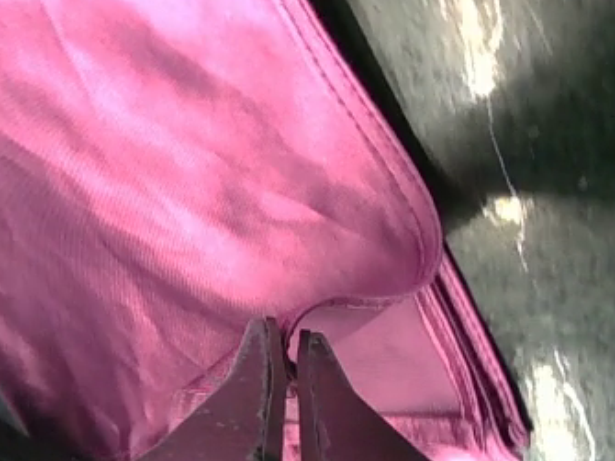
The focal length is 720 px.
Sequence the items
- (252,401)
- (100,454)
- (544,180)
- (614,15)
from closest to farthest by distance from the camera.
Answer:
(252,401) → (614,15) → (544,180) → (100,454)

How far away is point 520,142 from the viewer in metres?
0.145

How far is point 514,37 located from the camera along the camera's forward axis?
0.442 feet

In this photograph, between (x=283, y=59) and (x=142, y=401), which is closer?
(x=283, y=59)

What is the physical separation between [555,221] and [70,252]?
173 mm

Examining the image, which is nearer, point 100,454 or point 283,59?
point 283,59

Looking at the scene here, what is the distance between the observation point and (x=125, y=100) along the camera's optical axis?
199 mm

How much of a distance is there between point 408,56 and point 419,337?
72mm

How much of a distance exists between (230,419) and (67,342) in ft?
0.719

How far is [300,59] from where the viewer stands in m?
0.161

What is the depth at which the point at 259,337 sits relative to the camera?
13.4 cm

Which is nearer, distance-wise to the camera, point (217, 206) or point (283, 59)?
point (283, 59)

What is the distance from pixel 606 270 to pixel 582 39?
0.160 feet

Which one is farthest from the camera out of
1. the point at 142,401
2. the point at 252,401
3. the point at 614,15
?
the point at 142,401

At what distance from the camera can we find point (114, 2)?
182mm

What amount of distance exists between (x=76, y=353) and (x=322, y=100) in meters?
0.181

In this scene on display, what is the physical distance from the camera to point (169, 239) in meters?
0.220

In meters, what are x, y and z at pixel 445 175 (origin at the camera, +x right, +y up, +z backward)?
(0.030, 0.012, -0.158)

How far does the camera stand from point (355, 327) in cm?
19.4

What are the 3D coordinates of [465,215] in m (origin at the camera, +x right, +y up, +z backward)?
(0.035, 0.003, -0.161)

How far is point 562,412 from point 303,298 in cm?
7.3

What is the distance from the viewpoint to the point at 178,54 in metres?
0.179

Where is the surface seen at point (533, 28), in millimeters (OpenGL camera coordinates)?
(41, 37, -132)
